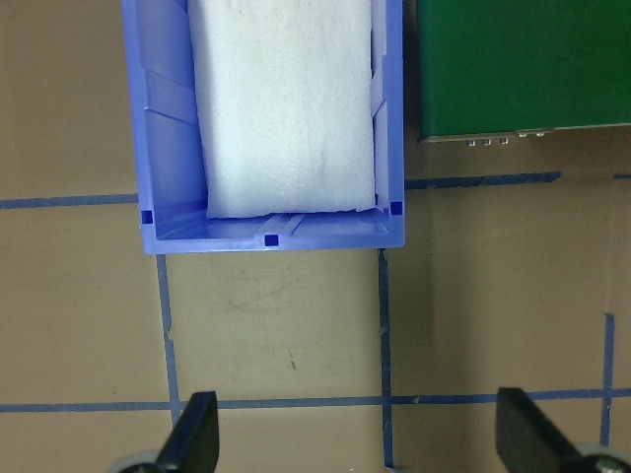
Say the depth of the point at (x=1, y=88).
It's 47.7 cm away.

Tell me the distance from the viewpoint to the point at (x=175, y=244).
34.8 cm, roughly.

Would you say the point at (x=112, y=299) sits under 30 cm away from the camera?
no

For the point at (x=253, y=284) and the point at (x=293, y=73), whose distance to the camera is larger?
It would be the point at (x=253, y=284).

